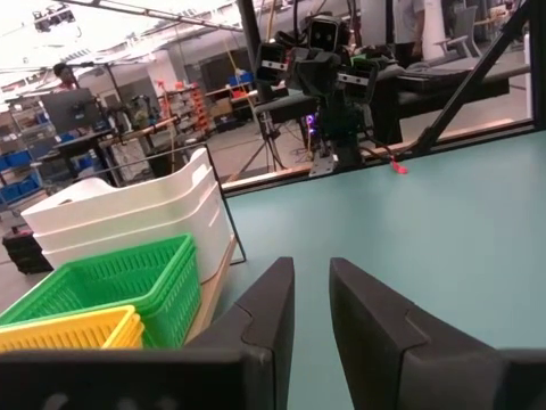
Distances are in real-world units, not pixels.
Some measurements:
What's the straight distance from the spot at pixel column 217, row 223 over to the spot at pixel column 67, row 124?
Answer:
433.8 cm
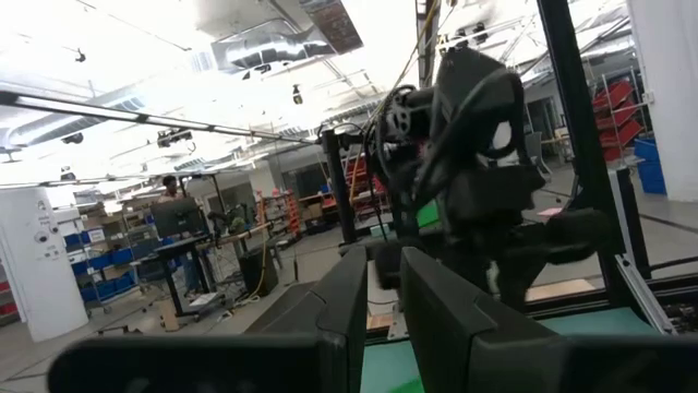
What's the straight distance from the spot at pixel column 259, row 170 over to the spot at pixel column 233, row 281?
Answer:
173.3 cm
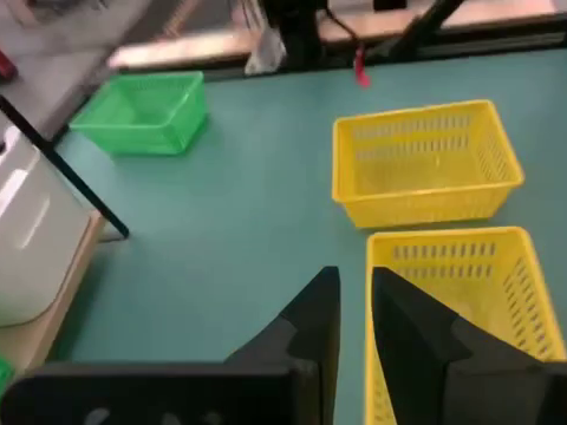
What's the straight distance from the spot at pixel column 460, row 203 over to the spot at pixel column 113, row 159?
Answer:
44.1 cm
